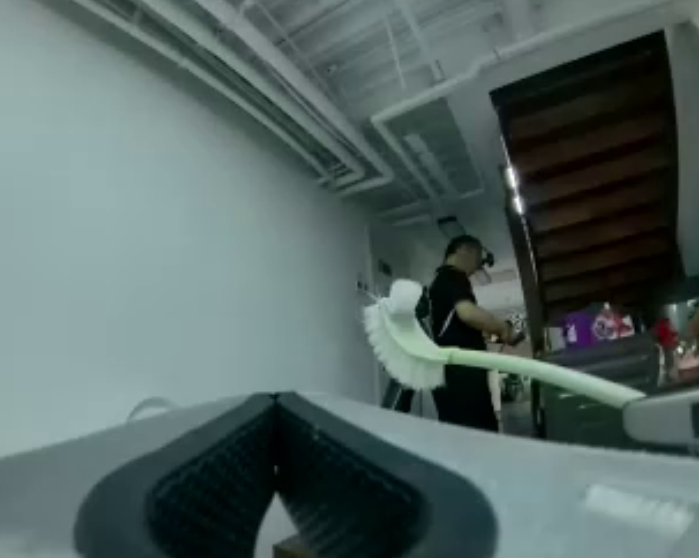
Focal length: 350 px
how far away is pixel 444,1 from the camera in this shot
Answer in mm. roughly 1546 millimetres
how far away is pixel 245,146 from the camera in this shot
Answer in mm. roughly 1890 millimetres
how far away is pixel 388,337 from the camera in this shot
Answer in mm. roughly 360 millimetres
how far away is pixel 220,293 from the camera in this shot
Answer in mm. roughly 1559 millimetres
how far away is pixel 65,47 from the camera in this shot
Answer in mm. roughly 893 millimetres
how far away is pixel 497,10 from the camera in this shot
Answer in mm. roughly 1611 millimetres
